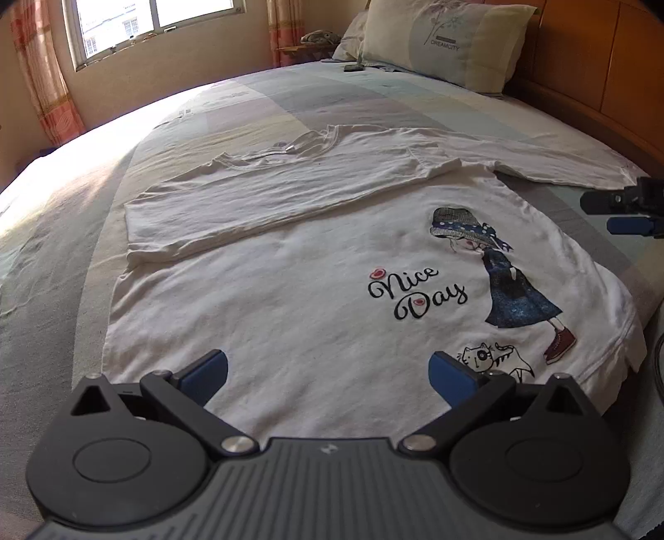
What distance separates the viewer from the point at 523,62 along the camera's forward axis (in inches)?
25.48

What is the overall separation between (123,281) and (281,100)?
0.626 meters

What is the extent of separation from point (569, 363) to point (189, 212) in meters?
0.416

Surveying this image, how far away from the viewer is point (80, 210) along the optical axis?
40.2 centimetres

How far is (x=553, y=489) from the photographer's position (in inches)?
1.43

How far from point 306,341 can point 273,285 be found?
6.1 centimetres

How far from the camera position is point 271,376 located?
19.7 cm

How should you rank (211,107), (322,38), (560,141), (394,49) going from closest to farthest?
1. (560,141)
2. (211,107)
3. (394,49)
4. (322,38)

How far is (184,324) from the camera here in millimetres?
229

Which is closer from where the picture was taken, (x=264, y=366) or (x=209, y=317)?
(x=264, y=366)

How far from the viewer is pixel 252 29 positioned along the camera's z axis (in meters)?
1.771

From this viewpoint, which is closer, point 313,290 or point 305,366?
point 305,366

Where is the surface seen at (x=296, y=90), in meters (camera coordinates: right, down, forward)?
(-0.091, -0.526, 0.745)

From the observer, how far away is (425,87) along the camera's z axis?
2.399ft

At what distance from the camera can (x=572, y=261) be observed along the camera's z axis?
0.246 m

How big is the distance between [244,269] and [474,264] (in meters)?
0.205

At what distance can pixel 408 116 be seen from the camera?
0.535m

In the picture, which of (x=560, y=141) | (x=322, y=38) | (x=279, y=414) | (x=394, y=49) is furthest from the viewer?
(x=322, y=38)

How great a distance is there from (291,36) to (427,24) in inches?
64.29

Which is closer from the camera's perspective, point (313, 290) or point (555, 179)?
point (313, 290)

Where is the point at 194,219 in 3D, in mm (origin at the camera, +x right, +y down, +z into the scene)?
(-155, -70, 328)

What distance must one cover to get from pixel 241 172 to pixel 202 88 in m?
1.149

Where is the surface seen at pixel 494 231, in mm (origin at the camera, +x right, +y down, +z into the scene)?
(171, -50, 284)
